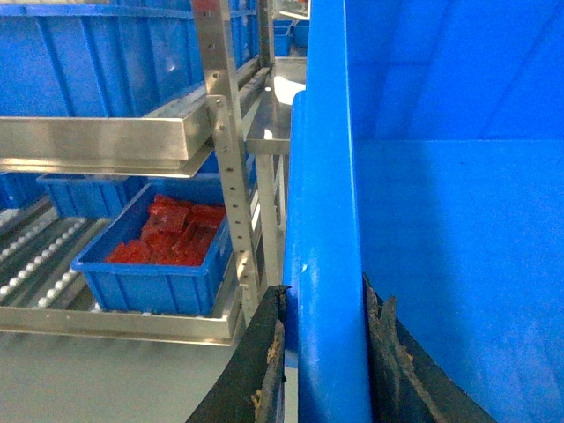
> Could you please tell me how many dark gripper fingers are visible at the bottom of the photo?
There are two dark gripper fingers visible.
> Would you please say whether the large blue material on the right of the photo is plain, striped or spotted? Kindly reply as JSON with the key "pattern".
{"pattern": "plain"}
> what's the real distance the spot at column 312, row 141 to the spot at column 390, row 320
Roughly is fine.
2 in
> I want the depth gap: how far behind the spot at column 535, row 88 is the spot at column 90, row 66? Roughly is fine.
10 in
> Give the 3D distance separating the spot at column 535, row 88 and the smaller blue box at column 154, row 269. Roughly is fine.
32 in
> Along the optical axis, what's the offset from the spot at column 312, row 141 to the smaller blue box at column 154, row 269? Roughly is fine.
29 in
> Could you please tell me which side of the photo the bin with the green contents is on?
The contents of the bin are actually red rather than green, and it is on the left side of the photo.
